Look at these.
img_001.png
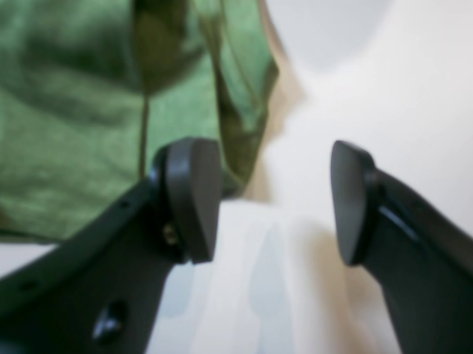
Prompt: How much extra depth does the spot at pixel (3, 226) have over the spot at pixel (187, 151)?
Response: 0.089 m

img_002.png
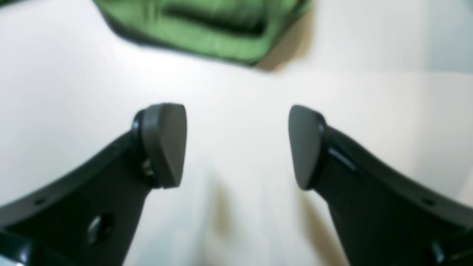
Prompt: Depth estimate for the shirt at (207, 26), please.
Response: 0.187 m

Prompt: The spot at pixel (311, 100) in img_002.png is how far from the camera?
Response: 0.203 m

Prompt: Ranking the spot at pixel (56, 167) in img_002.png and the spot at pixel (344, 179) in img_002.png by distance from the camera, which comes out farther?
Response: the spot at pixel (56, 167) in img_002.png

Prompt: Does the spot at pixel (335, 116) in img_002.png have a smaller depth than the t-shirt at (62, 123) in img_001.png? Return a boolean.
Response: false

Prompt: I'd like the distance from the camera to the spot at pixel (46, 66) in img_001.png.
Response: 0.168 m

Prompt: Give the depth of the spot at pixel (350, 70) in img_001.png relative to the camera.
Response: 0.169 m

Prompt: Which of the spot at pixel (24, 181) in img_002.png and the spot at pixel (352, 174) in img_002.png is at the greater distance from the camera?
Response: the spot at pixel (24, 181) in img_002.png

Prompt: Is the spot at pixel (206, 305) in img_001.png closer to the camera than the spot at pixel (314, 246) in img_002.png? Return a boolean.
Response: true

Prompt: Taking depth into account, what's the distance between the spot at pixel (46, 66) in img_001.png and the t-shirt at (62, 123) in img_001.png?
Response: 0.029 m

